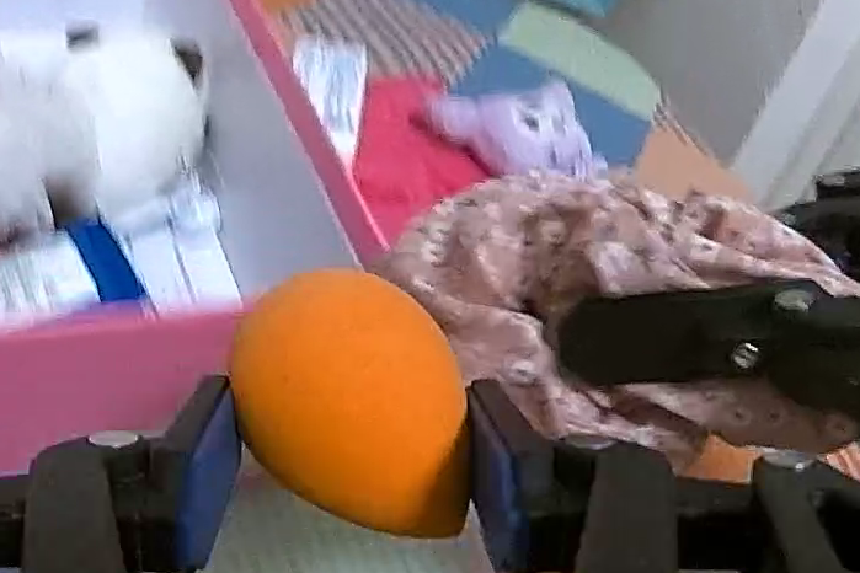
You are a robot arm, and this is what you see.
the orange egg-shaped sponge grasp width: 3 cm.
